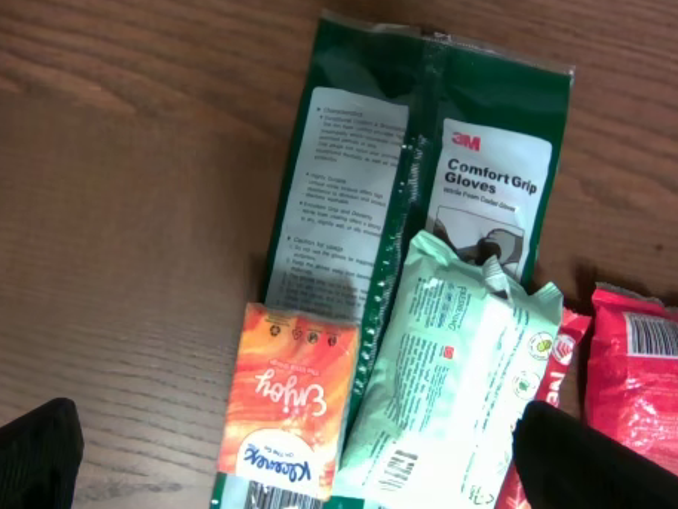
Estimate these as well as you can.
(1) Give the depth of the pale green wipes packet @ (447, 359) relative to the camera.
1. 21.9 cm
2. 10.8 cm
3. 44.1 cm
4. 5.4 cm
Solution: 1
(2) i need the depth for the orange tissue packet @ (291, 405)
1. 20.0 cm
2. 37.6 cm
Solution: 1
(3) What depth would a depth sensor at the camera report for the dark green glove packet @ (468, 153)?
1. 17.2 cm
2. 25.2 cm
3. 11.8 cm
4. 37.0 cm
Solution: 2
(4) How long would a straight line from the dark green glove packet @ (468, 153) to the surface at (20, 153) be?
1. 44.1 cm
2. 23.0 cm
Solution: 2
